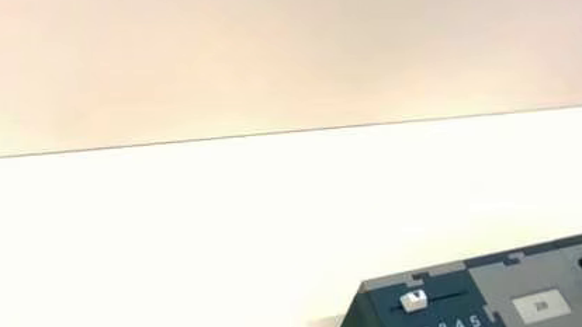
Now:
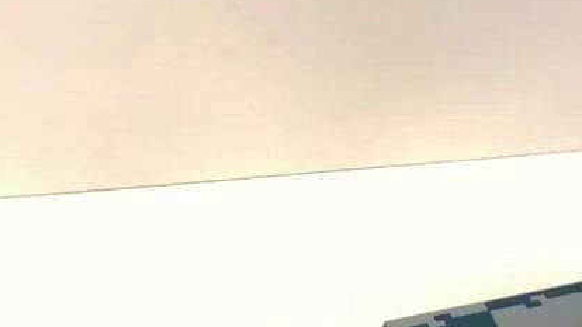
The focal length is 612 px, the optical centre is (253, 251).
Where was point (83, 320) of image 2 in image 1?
[54, 285]
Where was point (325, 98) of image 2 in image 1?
[301, 54]
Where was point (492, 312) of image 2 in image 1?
[470, 270]
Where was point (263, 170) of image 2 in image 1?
[239, 129]
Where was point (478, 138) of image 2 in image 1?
[458, 95]
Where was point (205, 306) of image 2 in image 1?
[180, 269]
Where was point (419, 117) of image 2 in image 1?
[398, 73]
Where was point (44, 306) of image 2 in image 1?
[13, 271]
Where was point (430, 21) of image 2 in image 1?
out of view
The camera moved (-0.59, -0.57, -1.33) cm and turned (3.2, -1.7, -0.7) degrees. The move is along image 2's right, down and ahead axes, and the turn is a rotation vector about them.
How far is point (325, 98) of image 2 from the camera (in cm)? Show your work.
In image 1: (301, 54)
Lens distortion: small
Corrected for the turn = (301, 54) rotated by (-3.2, 1.7, 0.7) degrees = (321, 91)
Parallax in y = 91 - 98 = -7 px, too small to triangulate
Depth by eye ≈ 66.3 cm
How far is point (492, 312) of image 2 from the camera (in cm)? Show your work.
In image 1: (470, 270)
Lens distortion: small
Corrected for the turn = (470, 270) rotated by (-3.2, 1.7, 0.7) degrees = (491, 308)
Parallax in y = 308 - 312 = -4 px, too small to triangulate
Depth by eye ≈ 53.9 cm
